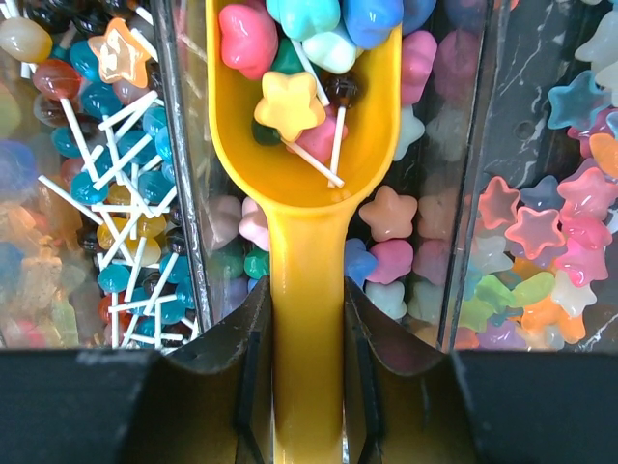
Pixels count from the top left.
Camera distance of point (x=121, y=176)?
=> Approx. 14.3 cm.
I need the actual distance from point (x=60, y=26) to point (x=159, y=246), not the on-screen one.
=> Approx. 9.1 cm.
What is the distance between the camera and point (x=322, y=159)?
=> Approx. 12.9 cm.
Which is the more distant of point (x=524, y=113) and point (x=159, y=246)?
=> Point (x=159, y=246).
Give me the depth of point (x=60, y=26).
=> Approx. 13.2 cm.
